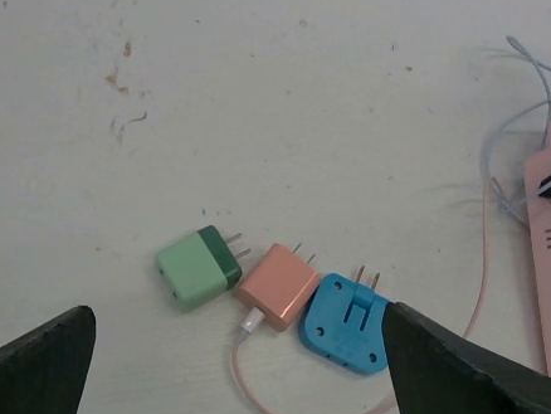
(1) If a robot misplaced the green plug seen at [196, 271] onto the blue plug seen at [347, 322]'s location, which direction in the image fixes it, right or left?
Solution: left
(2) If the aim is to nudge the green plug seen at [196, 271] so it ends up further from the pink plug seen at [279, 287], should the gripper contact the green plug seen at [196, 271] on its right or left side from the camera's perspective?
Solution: right
